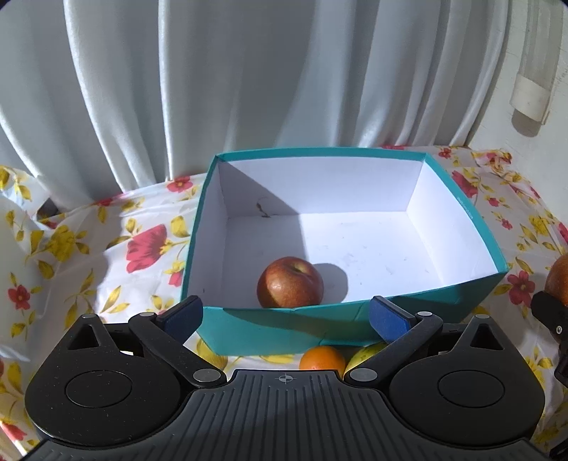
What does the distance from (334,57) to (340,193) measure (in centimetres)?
22.9

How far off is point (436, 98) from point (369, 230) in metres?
0.362

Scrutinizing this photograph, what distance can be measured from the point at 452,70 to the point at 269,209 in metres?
0.487

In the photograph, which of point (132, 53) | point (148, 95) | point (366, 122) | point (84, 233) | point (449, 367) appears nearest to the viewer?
point (449, 367)

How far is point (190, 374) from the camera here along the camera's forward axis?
6.0 centimetres

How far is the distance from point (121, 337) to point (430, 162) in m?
0.372

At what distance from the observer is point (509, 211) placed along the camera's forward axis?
0.402m

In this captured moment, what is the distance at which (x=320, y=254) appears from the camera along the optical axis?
33.7 centimetres

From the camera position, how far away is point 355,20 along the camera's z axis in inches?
12.18

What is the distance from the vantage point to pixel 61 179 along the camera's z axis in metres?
0.335

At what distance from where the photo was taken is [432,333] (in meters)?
0.077

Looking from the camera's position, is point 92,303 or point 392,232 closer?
point 92,303

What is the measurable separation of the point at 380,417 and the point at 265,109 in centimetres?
43.7

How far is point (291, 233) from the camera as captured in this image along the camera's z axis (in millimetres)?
361

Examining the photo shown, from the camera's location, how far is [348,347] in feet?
0.760

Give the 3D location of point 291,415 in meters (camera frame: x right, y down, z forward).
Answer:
(0.002, 0.039, 0.047)

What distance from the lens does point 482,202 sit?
1.371ft

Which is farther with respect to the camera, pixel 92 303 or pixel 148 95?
pixel 148 95

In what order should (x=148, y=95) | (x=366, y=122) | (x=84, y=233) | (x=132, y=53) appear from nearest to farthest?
(x=132, y=53) < (x=148, y=95) < (x=84, y=233) < (x=366, y=122)

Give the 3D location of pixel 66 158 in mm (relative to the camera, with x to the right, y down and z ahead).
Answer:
(-381, -133, 334)

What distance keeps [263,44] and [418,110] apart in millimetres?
348

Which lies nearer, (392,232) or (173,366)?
(173,366)

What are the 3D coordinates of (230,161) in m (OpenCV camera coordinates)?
(-0.067, -0.090, 0.316)
